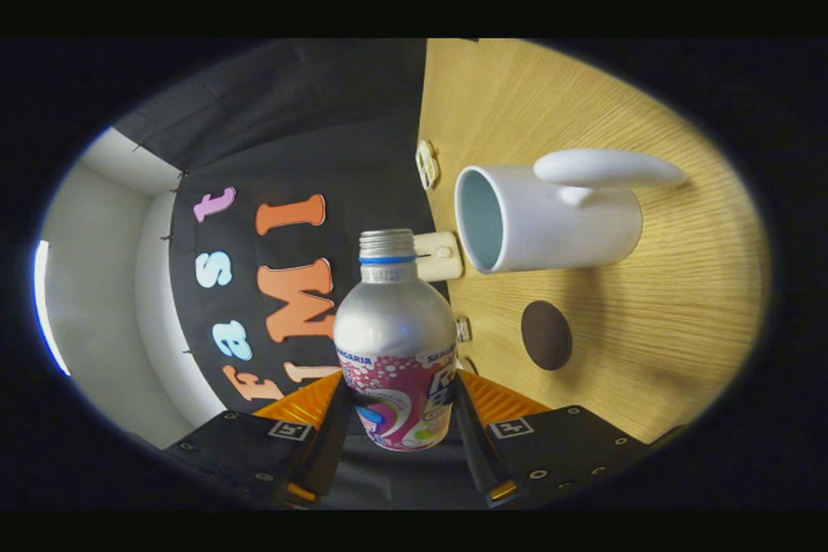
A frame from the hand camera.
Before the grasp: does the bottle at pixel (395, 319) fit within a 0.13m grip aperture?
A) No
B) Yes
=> B) Yes
